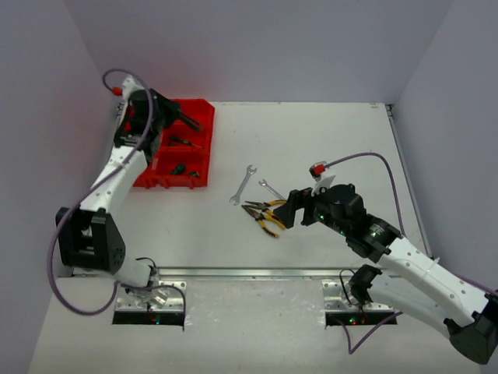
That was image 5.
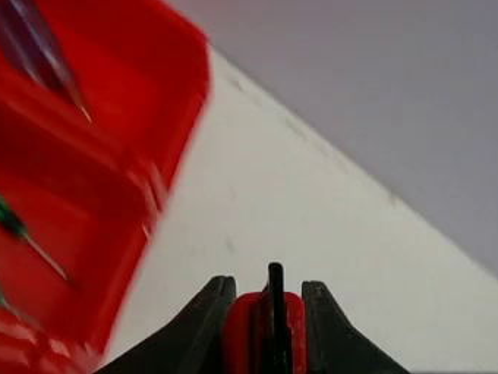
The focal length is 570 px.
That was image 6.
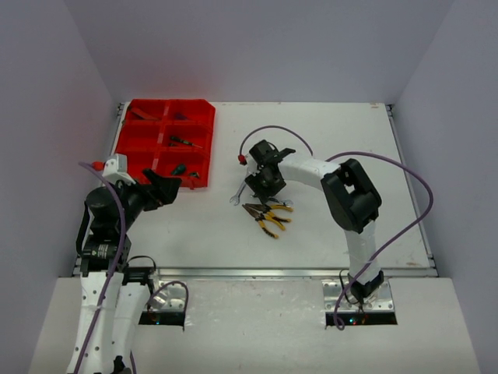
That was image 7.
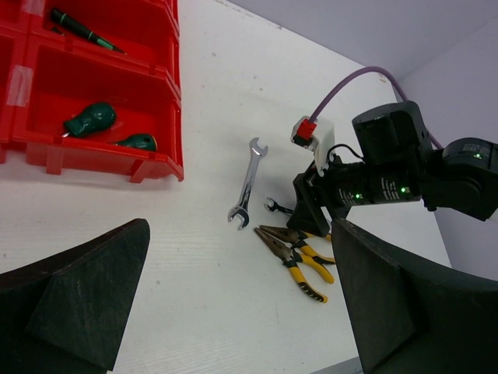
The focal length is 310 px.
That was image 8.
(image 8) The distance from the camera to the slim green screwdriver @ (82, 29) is 0.402 meters.
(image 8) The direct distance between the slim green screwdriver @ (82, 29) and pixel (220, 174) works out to 0.269 meters.
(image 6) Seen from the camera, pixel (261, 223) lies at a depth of 0.518 meters.
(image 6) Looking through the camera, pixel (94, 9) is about 0.407 meters away.
